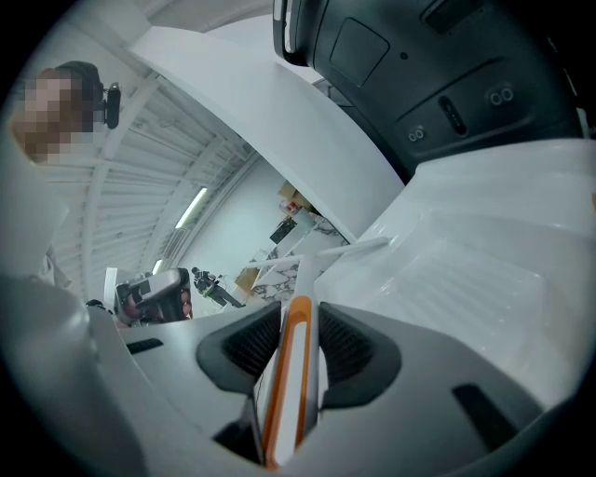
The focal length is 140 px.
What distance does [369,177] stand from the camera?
13.62 inches

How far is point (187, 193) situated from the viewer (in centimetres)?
234.8

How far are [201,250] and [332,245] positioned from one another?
421.7 cm

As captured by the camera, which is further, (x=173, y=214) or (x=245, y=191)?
(x=245, y=191)

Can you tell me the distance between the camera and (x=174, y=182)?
1977 millimetres

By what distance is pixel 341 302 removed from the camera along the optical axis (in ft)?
0.65

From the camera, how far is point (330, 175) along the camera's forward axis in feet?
1.12

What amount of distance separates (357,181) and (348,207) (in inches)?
2.98

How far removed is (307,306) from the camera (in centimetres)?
10.7

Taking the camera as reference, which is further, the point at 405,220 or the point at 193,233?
the point at 193,233

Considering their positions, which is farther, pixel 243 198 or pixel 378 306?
pixel 243 198

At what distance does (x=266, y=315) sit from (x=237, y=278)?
3.89 metres

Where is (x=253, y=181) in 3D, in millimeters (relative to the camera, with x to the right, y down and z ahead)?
(-1126, -1403, 3337)

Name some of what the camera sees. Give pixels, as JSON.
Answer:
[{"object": "squeegee", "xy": [291, 374]}]

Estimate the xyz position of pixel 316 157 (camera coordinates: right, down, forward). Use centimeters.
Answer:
(4.7, -20.1, 33.0)

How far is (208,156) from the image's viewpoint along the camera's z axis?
2.10 metres

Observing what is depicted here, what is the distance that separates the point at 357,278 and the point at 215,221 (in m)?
4.04

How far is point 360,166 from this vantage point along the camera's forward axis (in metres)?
0.34
